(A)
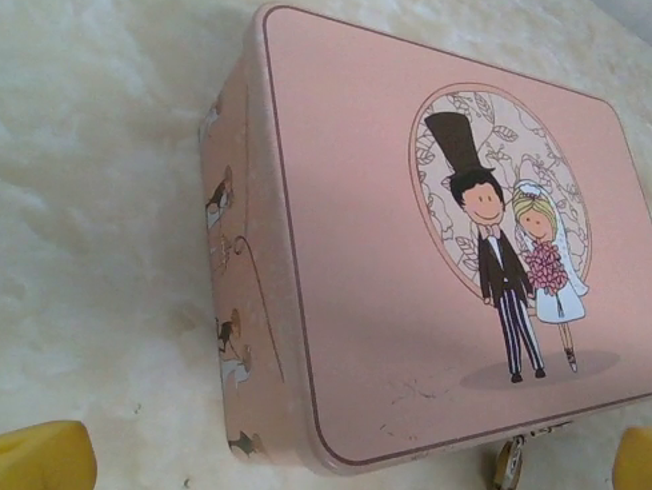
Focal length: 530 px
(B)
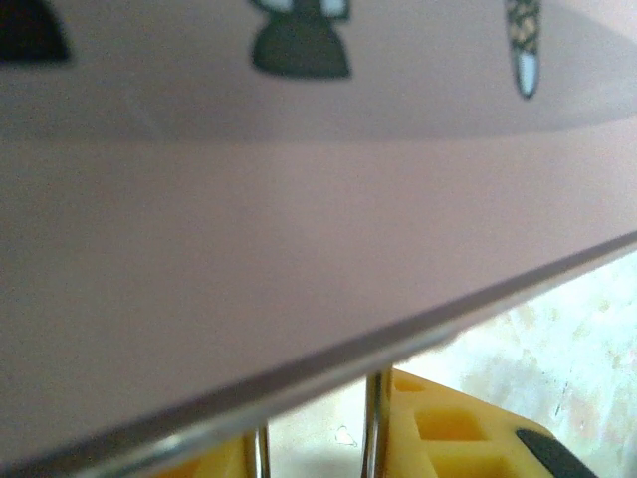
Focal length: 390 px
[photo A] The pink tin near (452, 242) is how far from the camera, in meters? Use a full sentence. The depth of the pink tin near (452, 242) is 0.214 m.
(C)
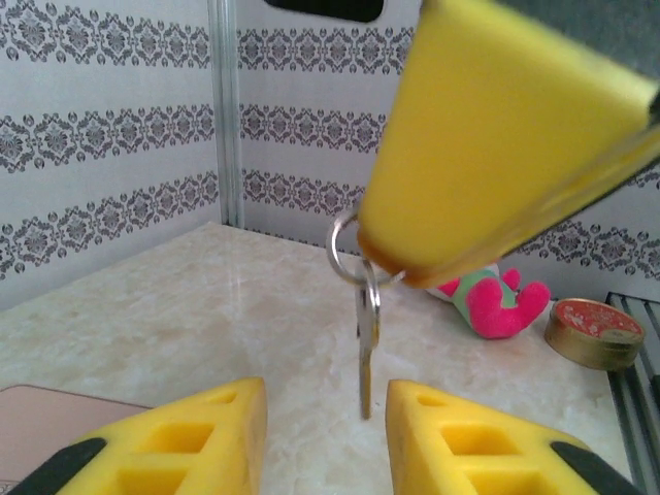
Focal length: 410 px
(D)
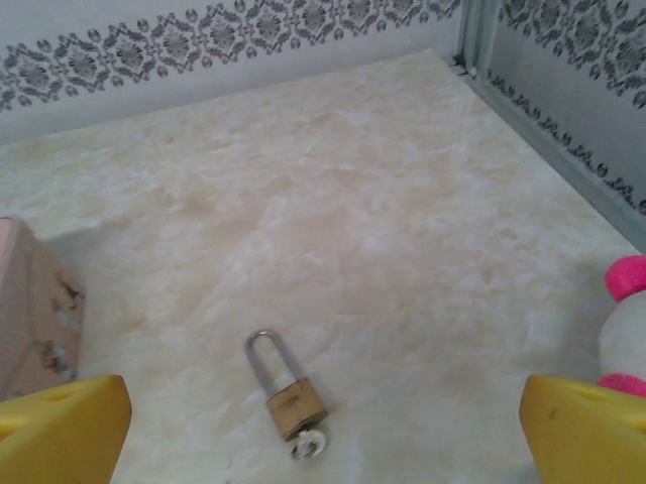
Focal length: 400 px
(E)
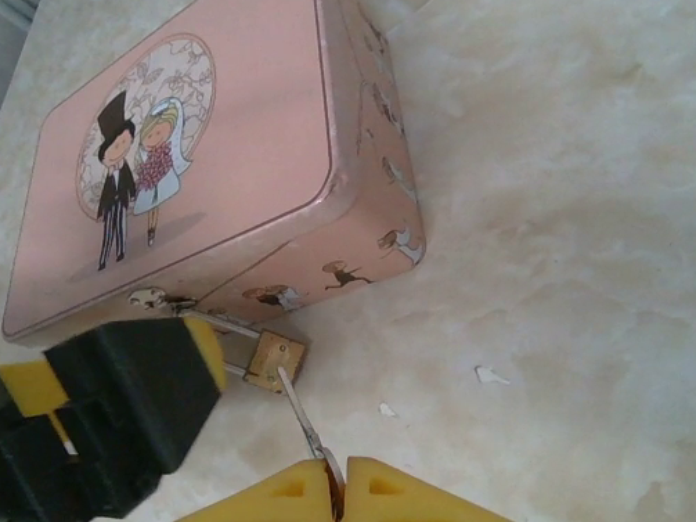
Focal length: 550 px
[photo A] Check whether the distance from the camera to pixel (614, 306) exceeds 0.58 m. No.
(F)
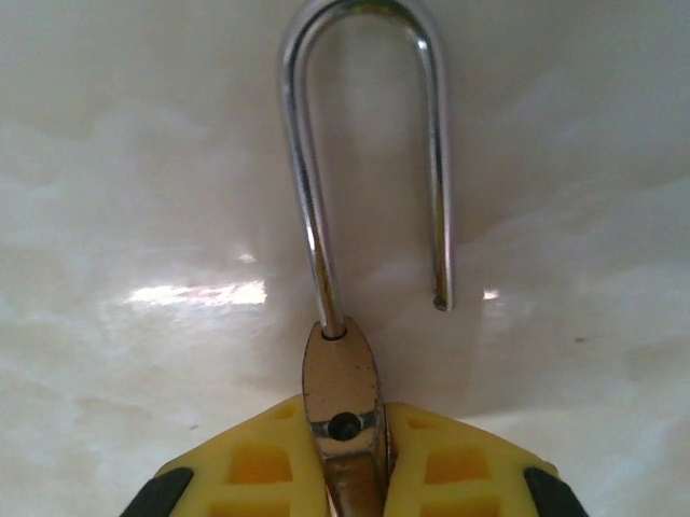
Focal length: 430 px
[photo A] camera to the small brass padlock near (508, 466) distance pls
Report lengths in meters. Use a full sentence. The range from the camera to the small brass padlock near (508, 466) is 0.271 m.
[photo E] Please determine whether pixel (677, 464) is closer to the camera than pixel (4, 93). Yes.
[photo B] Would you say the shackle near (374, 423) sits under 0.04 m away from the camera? No.
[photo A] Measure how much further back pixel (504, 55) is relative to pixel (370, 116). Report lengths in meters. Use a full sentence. Pixel (504, 55) is more remote from the camera than pixel (370, 116) by 0.224 m.
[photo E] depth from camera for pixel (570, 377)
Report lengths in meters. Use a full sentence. The depth at pixel (570, 377) is 0.224 m.
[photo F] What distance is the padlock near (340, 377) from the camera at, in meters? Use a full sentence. The distance from the camera to the padlock near (340, 377) comes out to 0.077 m.
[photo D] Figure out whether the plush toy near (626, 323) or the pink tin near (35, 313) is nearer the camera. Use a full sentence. Comparing the pink tin near (35, 313) with the plush toy near (626, 323), the nearer to the camera is the plush toy.
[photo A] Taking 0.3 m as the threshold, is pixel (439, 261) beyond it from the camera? No.
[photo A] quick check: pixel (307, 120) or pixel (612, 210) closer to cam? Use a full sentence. Of pixel (307, 120) and pixel (612, 210), the lower depth value goes to pixel (307, 120).
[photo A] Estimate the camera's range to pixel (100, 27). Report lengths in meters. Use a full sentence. Pixel (100, 27) sits 0.265 m from the camera.
